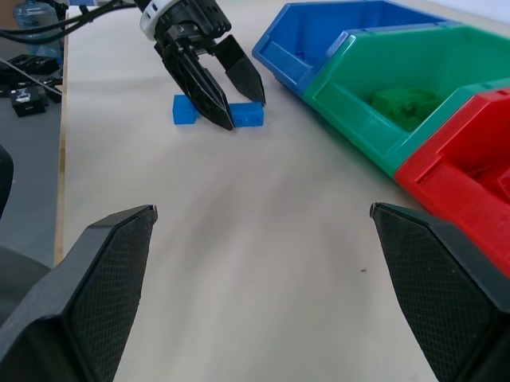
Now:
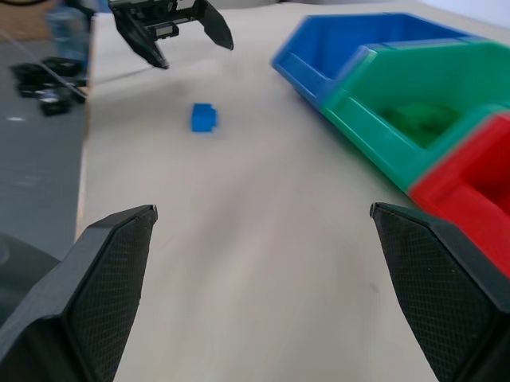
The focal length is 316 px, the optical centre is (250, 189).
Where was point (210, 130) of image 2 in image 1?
[193, 123]
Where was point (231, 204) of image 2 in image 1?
[218, 196]
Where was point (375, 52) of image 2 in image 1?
[355, 38]
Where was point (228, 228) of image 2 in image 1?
[216, 221]
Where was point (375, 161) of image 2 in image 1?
[361, 147]
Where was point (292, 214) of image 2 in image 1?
[281, 204]
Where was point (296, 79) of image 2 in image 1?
[278, 68]
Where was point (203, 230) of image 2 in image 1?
[191, 224]
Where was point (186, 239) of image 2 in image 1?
[175, 234]
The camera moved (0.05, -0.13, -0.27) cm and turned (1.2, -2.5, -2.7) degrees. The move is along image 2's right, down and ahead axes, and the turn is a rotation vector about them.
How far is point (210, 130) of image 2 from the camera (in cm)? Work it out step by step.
Same point in image 1: (193, 123)
Lens distortion: small
Corrected for the turn = (193, 123) rotated by (-1.2, 2.5, 2.7) degrees = (210, 128)
Shift in y = 128 − 130 = -2 px, too small to triangulate
Depth by eye ≈ 29.9 cm
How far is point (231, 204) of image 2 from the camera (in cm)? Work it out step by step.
Same point in image 1: (218, 196)
Lens distortion: small
Corrected for the turn = (218, 196) rotated by (-1.2, 2.5, 2.7) degrees = (231, 201)
Shift in y = 201 − 204 = -3 px, too small to triangulate
Depth by eye ≈ 22.7 cm
